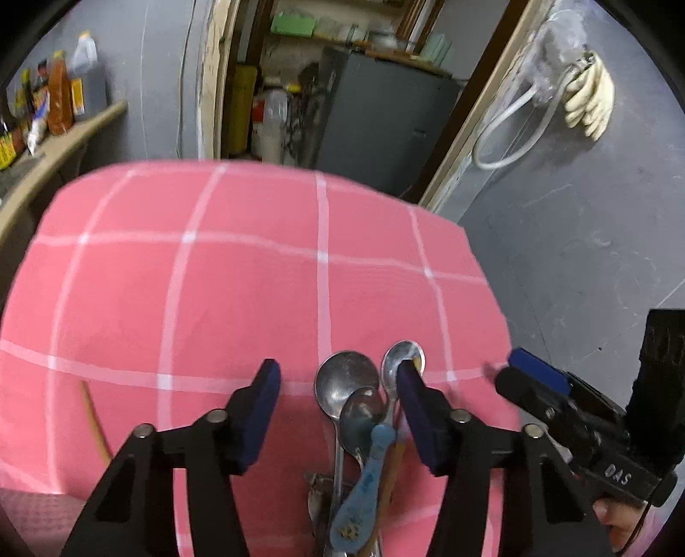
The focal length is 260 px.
the white hose at [501, 114] or the blue-handled utensil at [364, 489] farther away: white hose
farther target (the grey cabinet at [385, 124], the pink checked cloth at [240, 291]): grey cabinet
depth at point [464, 172] (cm): 66.3
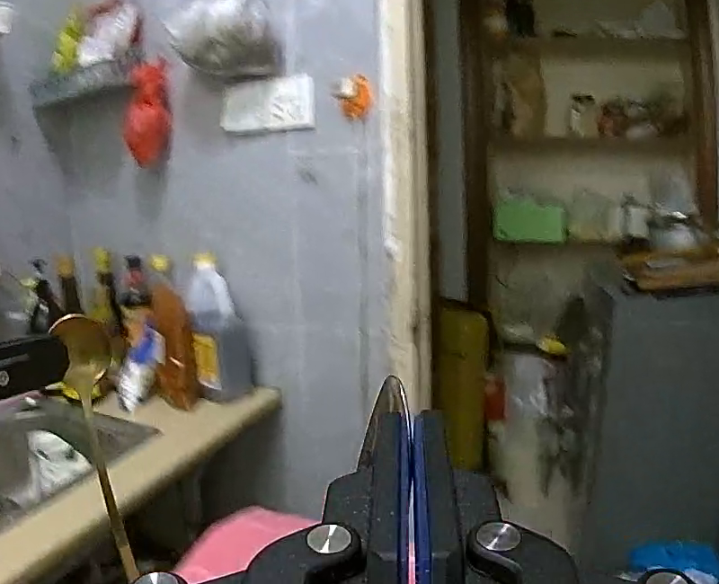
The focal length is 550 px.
the gold spoon at [83, 358] or point [701, 384] farther away: point [701, 384]
farther target (point [528, 274], point [283, 173]): point [528, 274]
depth at point [568, 137] (cm): 187.0
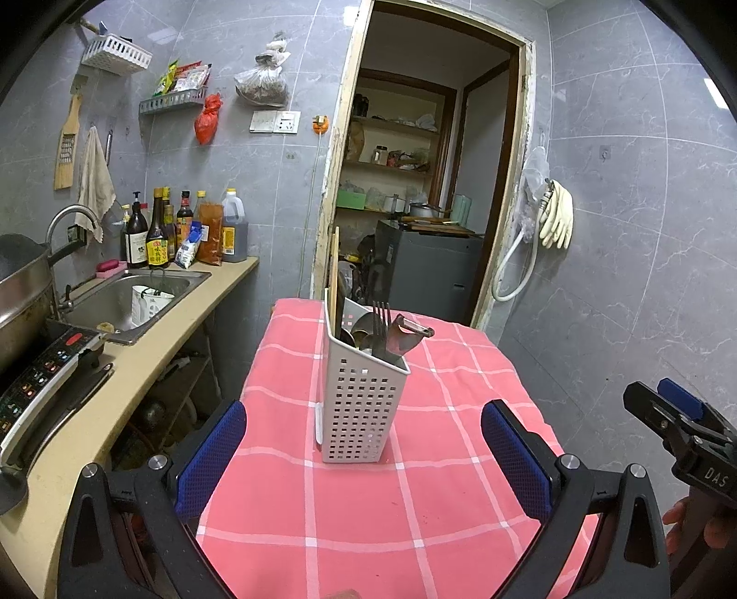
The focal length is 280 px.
the counter at [138, 369] or the red checked tablecloth at [415, 507] farther away: counter
farther target (point [237, 428], the sink at [125, 300]): sink at [125, 300]
depth at the doorway at [429, 184] (cm): 204.5
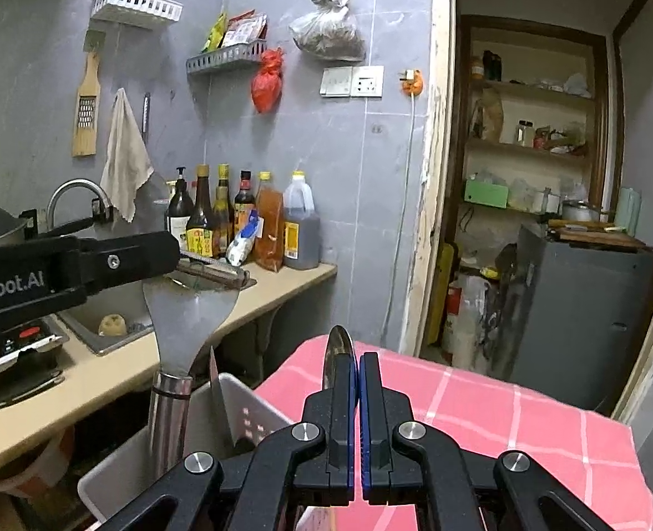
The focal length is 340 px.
the spoon at [337, 345] or the steel spatula at [192, 315] farther away: steel spatula
farther target (the pink checked cloth at [486, 417], the white utensil bin at [124, 462]): pink checked cloth
depth at the cleaver blade at [218, 401] (cm): 17.5
